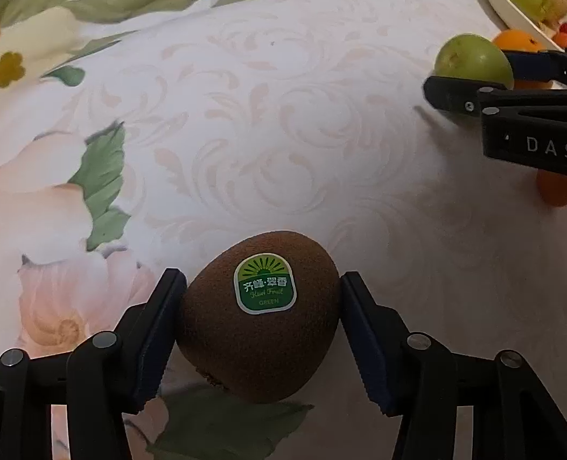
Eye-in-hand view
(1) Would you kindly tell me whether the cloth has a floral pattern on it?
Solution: Yes, the cloth has a floral pattern.
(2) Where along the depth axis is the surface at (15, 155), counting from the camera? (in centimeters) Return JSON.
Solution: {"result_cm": 14.5}
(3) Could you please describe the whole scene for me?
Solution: A black gripper has its two jaws on either side of a brown, rounded fruit-like object with a green sticker, above a pale cloth printed with pink flowers and green leaves. In the upper right, another black mechanical part is next to a round green item, with some orange and red items nearby.
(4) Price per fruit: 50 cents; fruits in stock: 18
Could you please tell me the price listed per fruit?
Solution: The listed price is 50 cents per fruit.
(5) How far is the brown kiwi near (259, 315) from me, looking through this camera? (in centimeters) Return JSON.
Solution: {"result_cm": 9.2}
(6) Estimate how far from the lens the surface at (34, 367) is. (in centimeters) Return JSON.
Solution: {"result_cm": 6.3}
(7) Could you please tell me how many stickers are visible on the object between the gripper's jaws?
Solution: Just one sticker.
